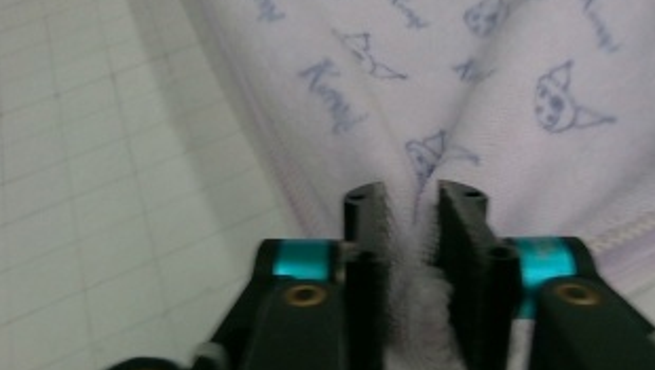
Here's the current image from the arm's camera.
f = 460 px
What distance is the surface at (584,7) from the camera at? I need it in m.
0.177

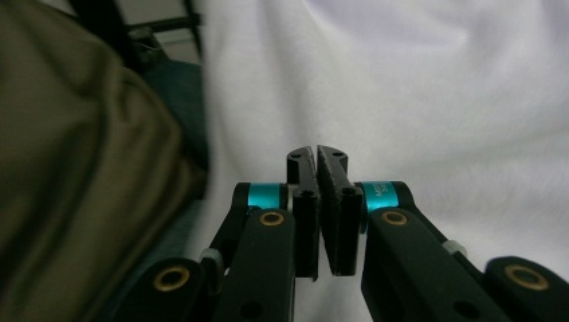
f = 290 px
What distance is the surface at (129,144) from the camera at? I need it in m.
0.243

